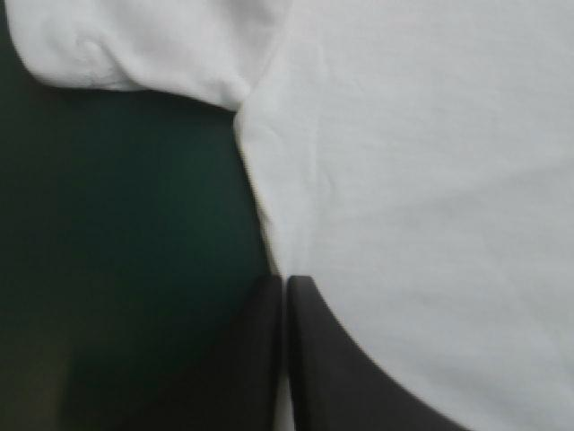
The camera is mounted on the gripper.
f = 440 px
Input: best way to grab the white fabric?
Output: Pinch its edge gently
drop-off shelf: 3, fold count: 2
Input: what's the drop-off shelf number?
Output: Shelf 3
Input: Could you estimate how far the point at column 234, row 226 is from the camera in cm? Return JSON.
Output: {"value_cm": 12.0}
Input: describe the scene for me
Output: A piece of white cloth covers most of the right side and reaches across the top left. It lies against a dark greenish surface. The dark, blurry tips of the gripper show at the bottom, next to the edge of the cloth.
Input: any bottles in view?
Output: No, there aren't any bottles in view.
